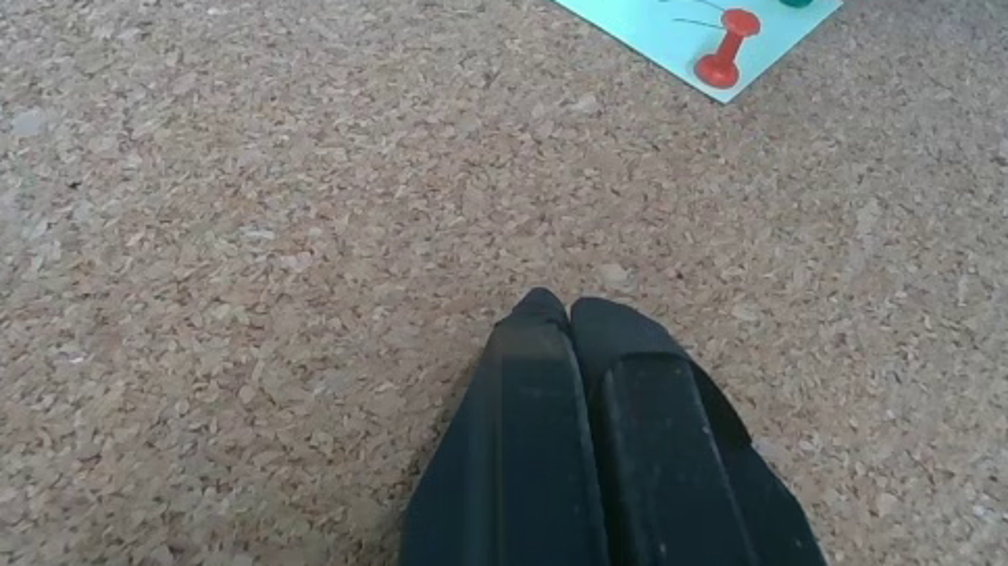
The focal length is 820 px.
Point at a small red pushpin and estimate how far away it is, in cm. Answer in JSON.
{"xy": [717, 69], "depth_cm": 14.7}
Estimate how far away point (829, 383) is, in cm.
11.0
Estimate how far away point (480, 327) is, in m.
0.108
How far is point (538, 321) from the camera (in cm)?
9.5
